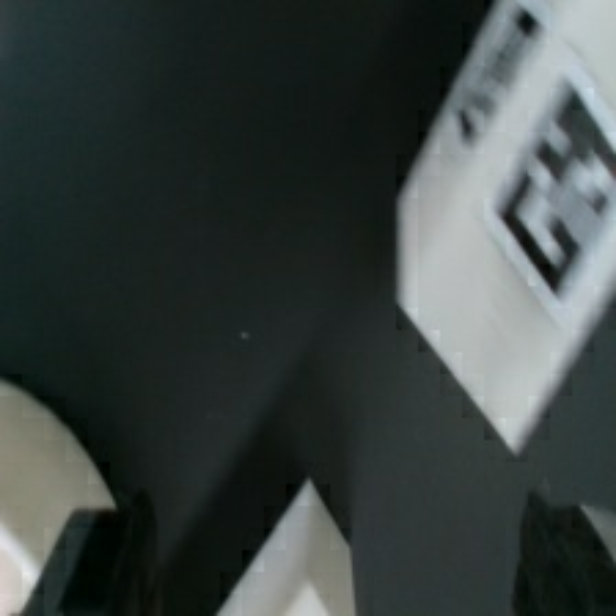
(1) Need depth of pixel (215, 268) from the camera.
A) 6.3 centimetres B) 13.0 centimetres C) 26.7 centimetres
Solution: B
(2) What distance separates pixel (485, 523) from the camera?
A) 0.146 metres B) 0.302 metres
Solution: A
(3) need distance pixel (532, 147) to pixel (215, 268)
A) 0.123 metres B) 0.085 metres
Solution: B
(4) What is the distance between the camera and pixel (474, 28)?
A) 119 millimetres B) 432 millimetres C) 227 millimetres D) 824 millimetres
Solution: A
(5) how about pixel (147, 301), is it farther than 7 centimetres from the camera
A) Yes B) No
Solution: A
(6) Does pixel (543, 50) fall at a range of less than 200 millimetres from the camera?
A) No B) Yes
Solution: B
